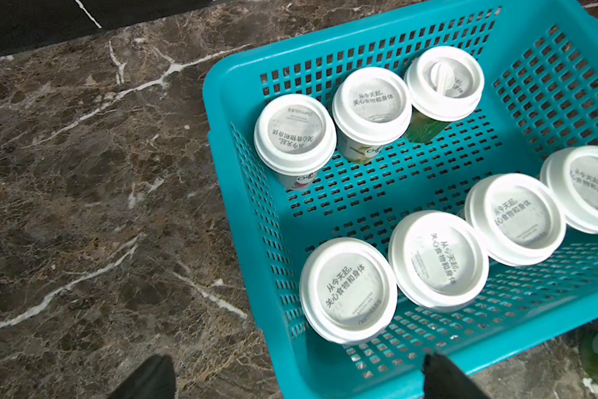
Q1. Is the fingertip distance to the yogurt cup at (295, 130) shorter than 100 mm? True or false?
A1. False.

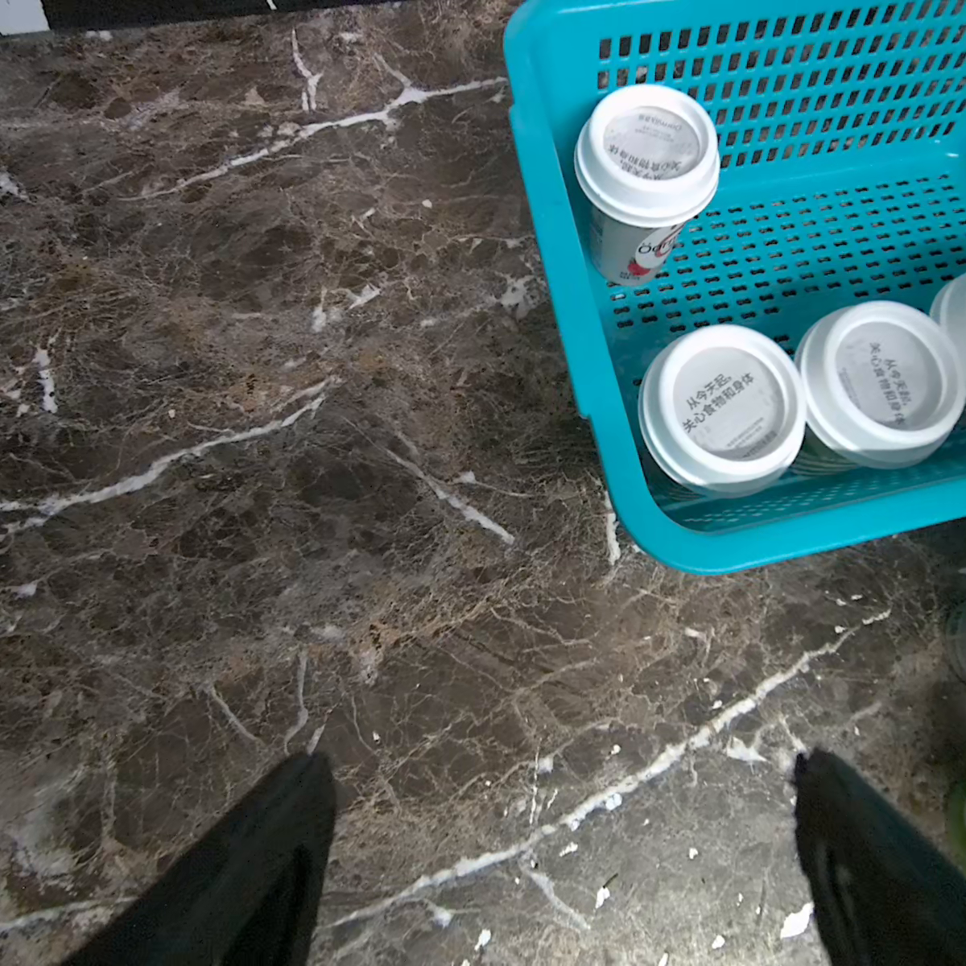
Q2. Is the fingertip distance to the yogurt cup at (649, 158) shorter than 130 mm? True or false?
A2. False.

